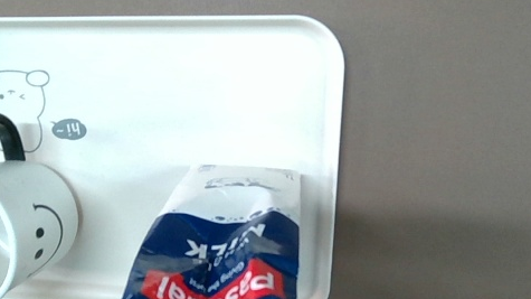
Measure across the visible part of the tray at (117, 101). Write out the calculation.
Physical size ≈ 19.2 cm
Opposite edges: (127, 273), (139, 18)
Apparent size = sqrt((139 - 127)^2 + (273 - 18)^2) = 255 px
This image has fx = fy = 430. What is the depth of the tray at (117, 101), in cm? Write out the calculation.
Distance = focal length * physical size / apparent size = 430 * 19.2 / 255 = 32.4 cm
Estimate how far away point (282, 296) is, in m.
0.118
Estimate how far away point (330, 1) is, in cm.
29.0
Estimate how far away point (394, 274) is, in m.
0.316
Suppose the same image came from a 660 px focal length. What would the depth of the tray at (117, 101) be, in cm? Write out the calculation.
Distance = focal length * physical size / apparent size = 660 * 19.2 / 255 = 49.7 cm
